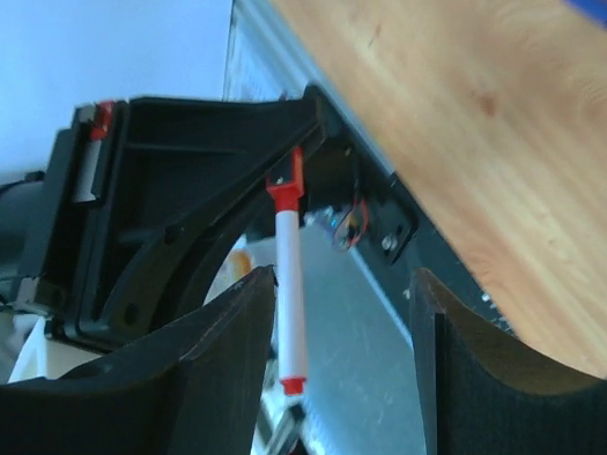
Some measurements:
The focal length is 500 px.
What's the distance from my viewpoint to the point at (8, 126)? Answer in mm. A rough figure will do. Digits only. 637
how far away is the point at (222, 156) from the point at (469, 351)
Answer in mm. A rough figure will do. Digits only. 160
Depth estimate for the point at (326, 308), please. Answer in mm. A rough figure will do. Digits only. 635
